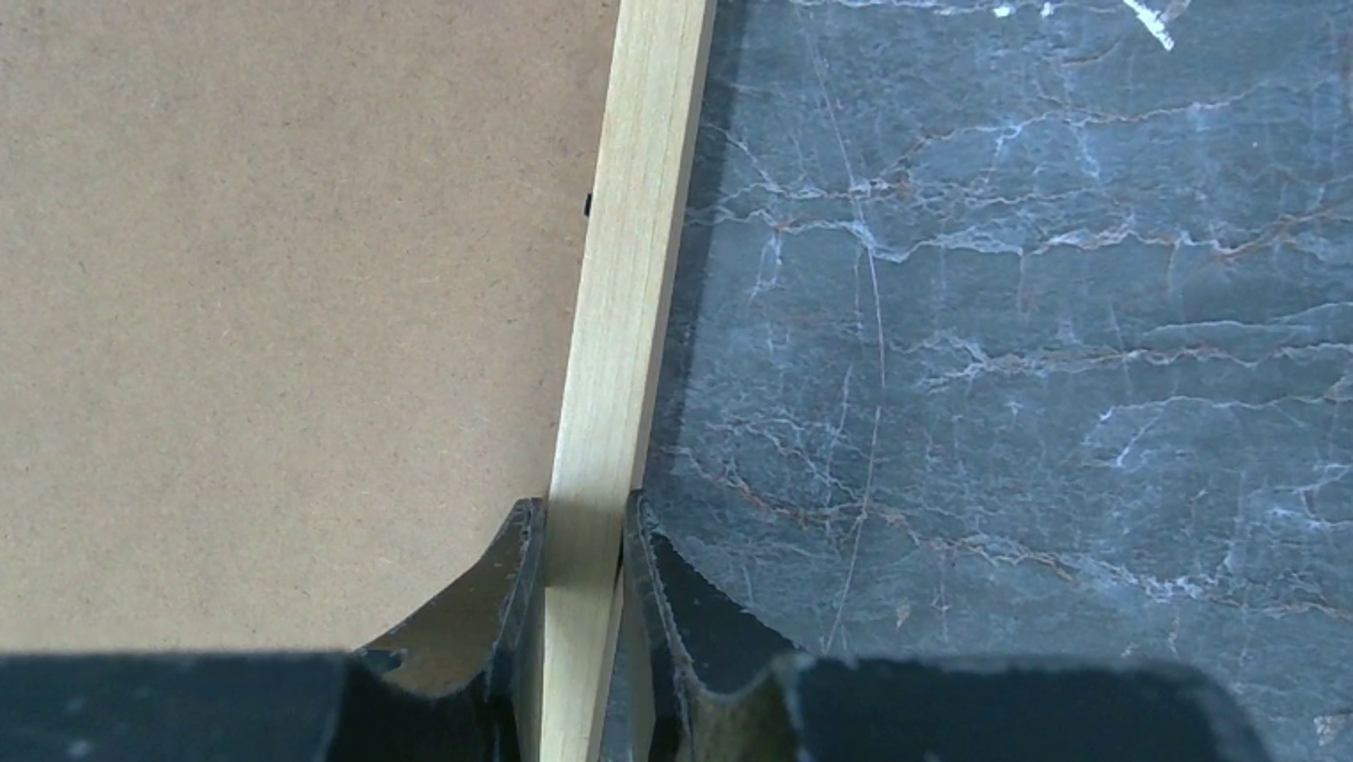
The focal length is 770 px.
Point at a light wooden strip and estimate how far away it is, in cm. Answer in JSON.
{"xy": [659, 52], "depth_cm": 13.6}
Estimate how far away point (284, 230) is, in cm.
16.2
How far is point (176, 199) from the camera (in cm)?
16.7
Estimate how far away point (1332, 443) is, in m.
0.130
